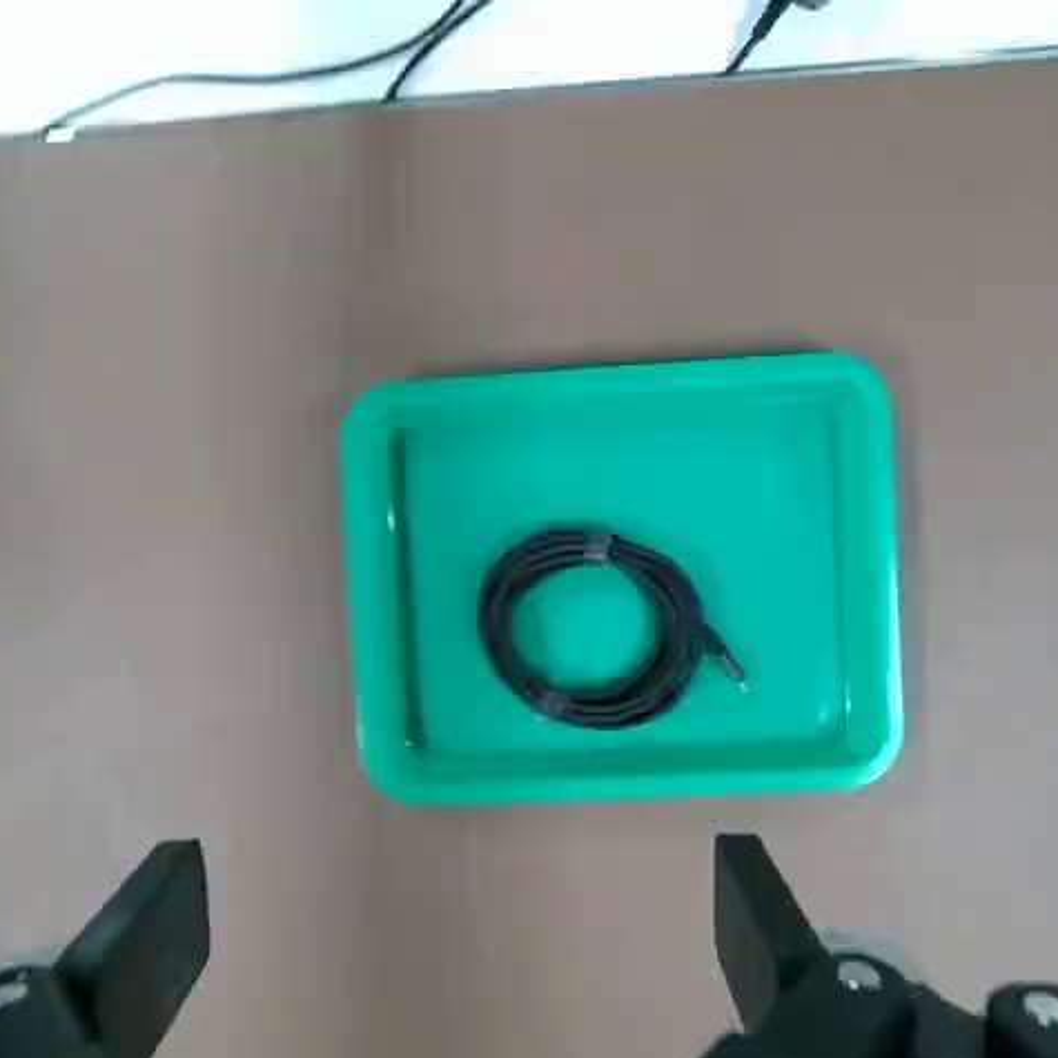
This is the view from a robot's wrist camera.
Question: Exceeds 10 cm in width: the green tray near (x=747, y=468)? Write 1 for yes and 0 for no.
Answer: 1

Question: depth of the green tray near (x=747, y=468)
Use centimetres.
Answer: around 54.7 cm

